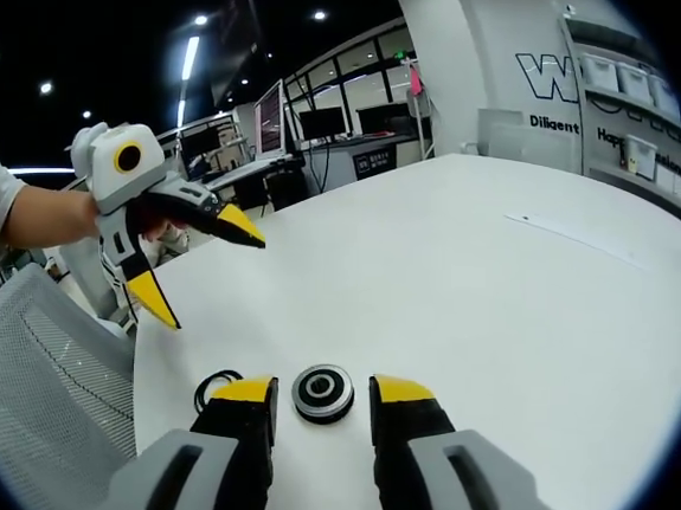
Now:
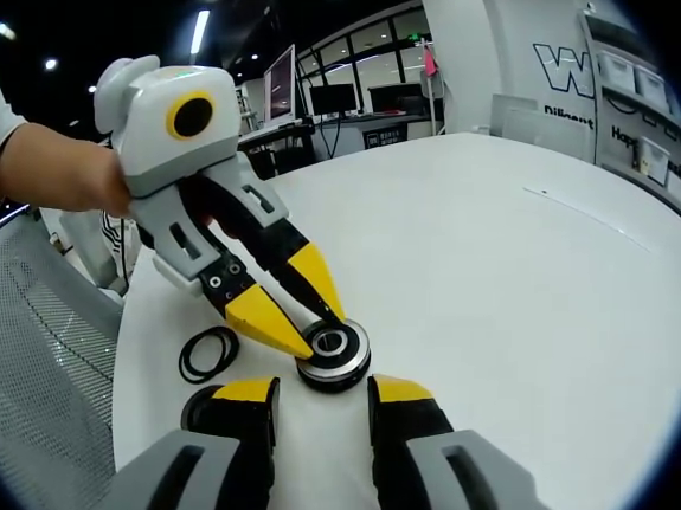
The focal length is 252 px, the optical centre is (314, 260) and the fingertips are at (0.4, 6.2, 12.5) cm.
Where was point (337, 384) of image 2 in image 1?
[328, 417]
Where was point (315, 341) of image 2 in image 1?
[308, 384]
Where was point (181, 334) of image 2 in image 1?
[193, 372]
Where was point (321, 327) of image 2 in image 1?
[313, 372]
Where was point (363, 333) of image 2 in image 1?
[347, 377]
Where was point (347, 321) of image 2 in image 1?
[335, 367]
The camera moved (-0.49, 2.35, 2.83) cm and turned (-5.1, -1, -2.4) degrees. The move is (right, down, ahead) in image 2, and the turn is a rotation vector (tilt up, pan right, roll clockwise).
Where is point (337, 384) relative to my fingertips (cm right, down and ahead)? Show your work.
In image 1: (328, 417)
Lens distortion: too large to triangulate
Depth ≈ 11.8 cm
Right of the camera ≈ 1.2 cm
Down from the camera ≈ 6.4 cm
From the fingertips = (right, down, depth) − fingertips = (1.2, 6.4, 11.8) − (0.4, 6.2, 12.5) = (0.8, 0.2, -0.7) cm
Between the fingers? yes
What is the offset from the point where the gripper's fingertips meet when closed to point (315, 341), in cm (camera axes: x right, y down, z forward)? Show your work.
In image 1: (308, 384)
Lens distortion: too large to triangulate
Depth ≈ 13.2 cm
Right of the camera ≈ 0.1 cm
Down from the camera ≈ 4.4 cm
From the fingertips = (right, down, depth) − fingertips = (0.1, 4.4, 13.2) − (0.4, 6.2, 12.5) = (-0.3, -1.8, 0.7) cm
Between the fingers? maybe
